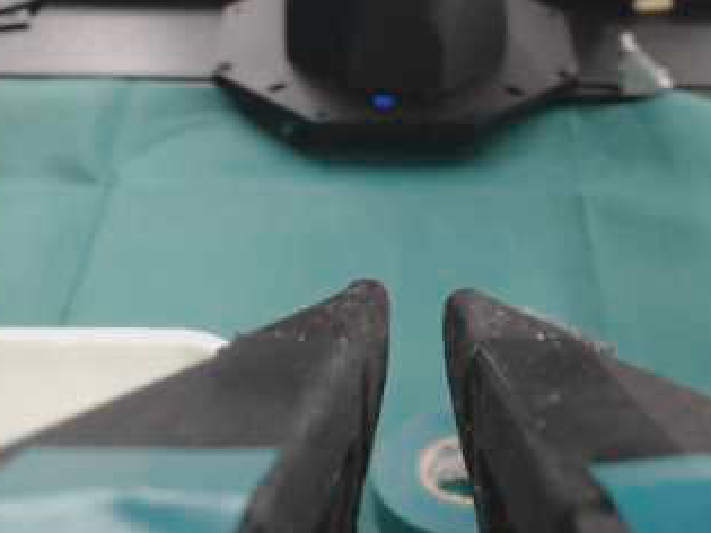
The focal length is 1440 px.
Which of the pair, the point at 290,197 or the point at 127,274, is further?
the point at 290,197

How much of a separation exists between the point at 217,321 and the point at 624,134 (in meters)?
0.28

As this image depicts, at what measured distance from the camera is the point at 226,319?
647 millimetres

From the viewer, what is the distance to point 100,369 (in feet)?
1.83

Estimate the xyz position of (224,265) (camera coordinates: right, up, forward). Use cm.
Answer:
(-6.2, 0.1, 68.5)

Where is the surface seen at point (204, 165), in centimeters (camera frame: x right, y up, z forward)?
(-8.0, 5.3, 76.3)

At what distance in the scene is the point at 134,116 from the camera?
805 mm

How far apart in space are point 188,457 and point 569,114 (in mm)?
731

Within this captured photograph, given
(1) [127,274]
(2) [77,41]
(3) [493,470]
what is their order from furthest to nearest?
(2) [77,41] → (1) [127,274] → (3) [493,470]

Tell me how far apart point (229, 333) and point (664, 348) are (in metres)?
0.19

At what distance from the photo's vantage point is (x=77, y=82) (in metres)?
0.83

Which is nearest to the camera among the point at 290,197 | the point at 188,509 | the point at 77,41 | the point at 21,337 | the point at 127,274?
the point at 188,509

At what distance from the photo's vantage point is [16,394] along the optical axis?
0.56 m

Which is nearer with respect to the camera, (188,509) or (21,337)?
(188,509)

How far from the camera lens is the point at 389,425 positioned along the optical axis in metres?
0.58

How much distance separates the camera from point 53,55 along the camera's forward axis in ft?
2.86

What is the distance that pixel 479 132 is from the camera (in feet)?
2.53

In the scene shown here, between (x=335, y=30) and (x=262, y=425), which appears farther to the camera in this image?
(x=335, y=30)

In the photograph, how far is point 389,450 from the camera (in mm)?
539

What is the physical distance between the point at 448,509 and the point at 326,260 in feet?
0.66

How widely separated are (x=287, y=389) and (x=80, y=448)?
0.02 m

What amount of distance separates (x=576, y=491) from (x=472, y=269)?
0.59 meters

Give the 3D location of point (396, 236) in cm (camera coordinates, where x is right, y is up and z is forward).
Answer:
(2.0, 1.5, 70.8)
